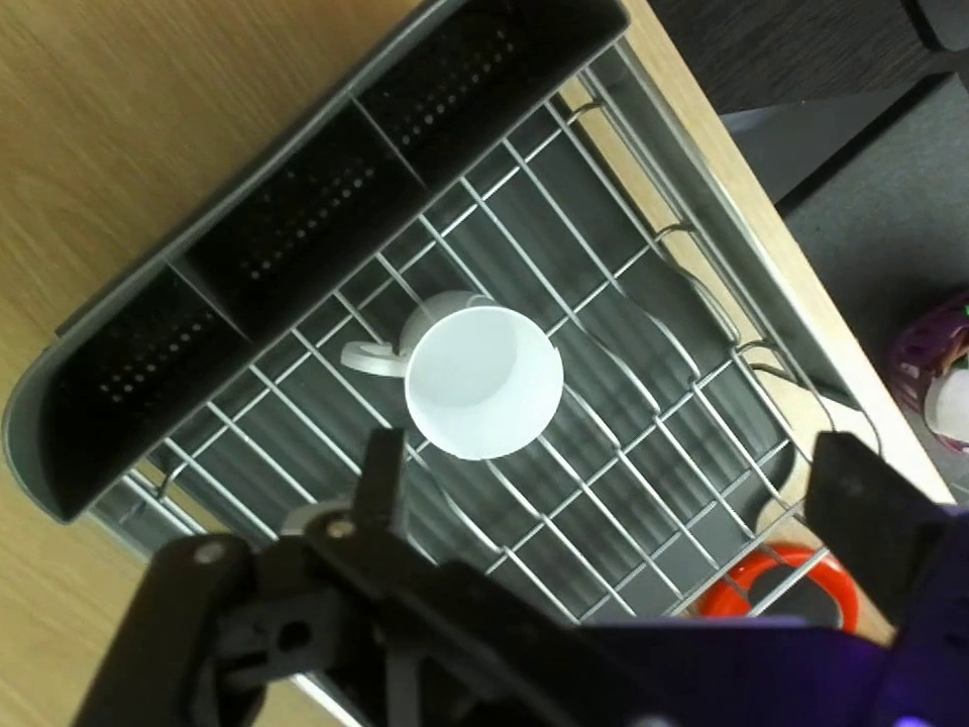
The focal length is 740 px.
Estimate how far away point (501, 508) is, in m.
0.466
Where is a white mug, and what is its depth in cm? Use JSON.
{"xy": [476, 365], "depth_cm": 34.7}
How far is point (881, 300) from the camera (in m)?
0.776
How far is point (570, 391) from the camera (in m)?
0.452
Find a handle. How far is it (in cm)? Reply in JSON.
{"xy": [368, 356], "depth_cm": 34.0}
